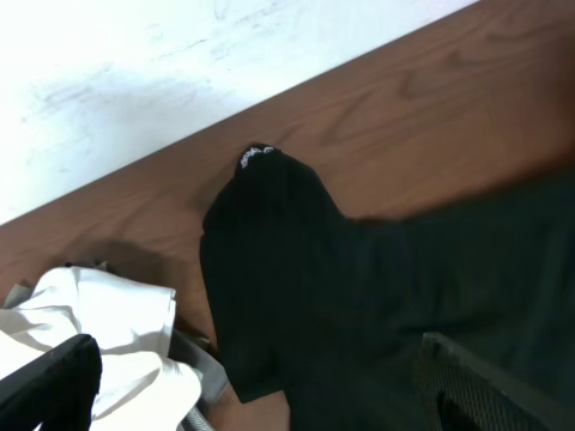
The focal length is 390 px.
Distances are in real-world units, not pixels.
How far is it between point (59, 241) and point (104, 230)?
0.062m

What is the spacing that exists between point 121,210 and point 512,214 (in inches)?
19.31

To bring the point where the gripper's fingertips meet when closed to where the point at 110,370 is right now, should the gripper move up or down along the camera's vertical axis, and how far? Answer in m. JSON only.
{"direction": "down", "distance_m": 0.095}

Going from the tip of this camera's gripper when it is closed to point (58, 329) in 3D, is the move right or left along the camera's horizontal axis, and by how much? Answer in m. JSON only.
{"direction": "left", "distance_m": 0.190}

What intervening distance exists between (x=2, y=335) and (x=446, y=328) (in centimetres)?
42.5

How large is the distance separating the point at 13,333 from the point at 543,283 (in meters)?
0.531

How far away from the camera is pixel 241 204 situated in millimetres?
498

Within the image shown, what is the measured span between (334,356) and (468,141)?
0.328 metres

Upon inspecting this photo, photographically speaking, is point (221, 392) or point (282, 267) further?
point (282, 267)

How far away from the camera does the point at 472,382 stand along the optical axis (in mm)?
74

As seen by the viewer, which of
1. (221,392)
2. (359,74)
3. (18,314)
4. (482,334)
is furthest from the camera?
(359,74)

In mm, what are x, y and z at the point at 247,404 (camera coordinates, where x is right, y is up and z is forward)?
(-43, -200, 409)

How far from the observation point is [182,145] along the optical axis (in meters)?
0.543

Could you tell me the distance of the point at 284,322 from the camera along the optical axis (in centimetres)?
43.8

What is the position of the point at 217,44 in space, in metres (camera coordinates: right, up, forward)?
(-0.082, 0.198, 0.446)

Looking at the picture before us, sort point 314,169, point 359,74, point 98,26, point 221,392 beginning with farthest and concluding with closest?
point 359,74, point 314,169, point 221,392, point 98,26

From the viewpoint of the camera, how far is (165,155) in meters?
0.537

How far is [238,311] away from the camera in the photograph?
44.5 cm

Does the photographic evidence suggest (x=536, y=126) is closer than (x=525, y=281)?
No

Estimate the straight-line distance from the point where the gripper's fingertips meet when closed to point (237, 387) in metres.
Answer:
0.354

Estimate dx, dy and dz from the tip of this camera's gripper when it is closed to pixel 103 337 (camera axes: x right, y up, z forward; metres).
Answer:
(-0.155, -0.074, 0.237)

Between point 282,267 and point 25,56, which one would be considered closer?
point 25,56

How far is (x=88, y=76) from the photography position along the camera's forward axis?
39.4 centimetres

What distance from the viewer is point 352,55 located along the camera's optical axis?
1.907 feet

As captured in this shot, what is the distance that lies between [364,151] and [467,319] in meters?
0.238

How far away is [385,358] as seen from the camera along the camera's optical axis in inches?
16.57

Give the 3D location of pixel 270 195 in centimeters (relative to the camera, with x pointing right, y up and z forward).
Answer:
(-2.3, 2.5, 49.6)
